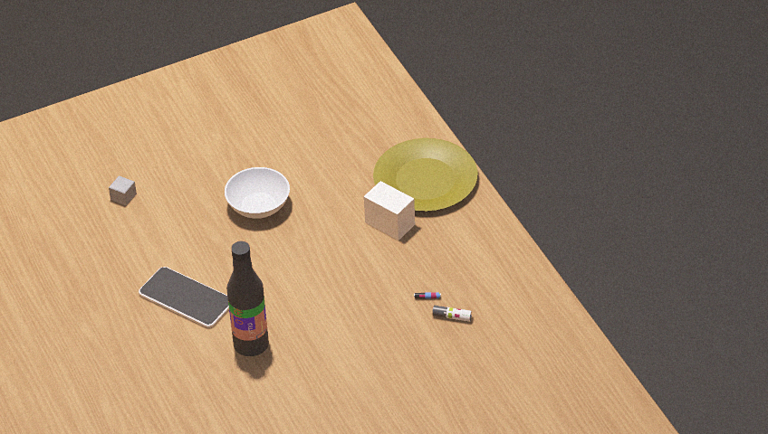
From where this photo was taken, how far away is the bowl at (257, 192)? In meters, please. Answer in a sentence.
Looking through the camera, the bowl at (257, 192) is about 4.28 m away.
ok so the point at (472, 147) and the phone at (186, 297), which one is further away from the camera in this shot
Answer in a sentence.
Looking at the point at (472, 147) and the phone at (186, 297), the one further back is the point at (472, 147).
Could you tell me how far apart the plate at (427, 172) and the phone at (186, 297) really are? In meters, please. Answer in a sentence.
Taking depth into account, the plate at (427, 172) and the phone at (186, 297) are 0.51 m apart.
